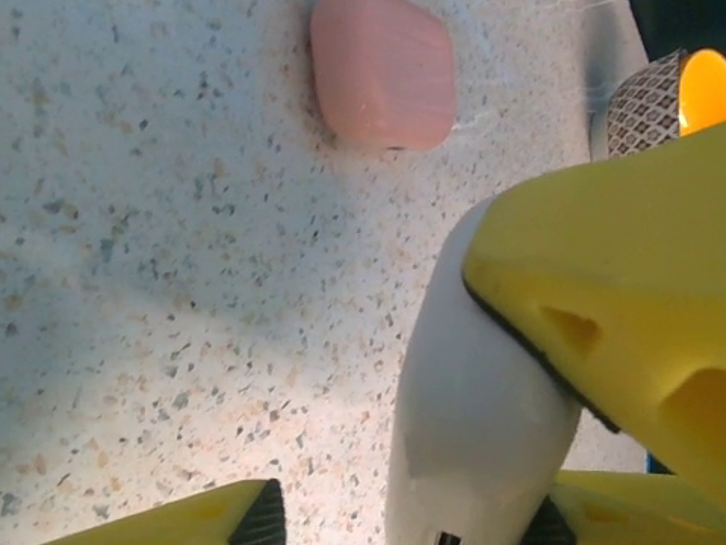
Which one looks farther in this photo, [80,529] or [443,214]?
[443,214]

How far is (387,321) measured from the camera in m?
0.195

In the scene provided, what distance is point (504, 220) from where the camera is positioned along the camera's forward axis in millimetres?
62

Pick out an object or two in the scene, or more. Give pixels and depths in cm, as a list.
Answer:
- salmon-pink case [384, 61]: 16.2 cm

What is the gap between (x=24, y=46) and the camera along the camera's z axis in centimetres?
10.6

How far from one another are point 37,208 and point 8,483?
4.7cm

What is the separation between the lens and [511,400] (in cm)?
6.1

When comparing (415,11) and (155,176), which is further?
(415,11)

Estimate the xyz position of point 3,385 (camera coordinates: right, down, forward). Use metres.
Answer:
(-0.060, 0.019, 0.100)

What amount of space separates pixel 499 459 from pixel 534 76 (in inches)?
11.91

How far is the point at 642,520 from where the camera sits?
0.069 m

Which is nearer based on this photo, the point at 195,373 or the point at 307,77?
the point at 195,373

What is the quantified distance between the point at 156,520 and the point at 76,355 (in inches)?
1.81

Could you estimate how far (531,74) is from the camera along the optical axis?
32.0cm

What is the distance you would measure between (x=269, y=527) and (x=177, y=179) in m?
0.077

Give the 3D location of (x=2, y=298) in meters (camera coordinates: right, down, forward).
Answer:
(-0.060, 0.004, 0.101)

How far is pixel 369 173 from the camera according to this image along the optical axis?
0.622 feet

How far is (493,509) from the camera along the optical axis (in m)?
0.067
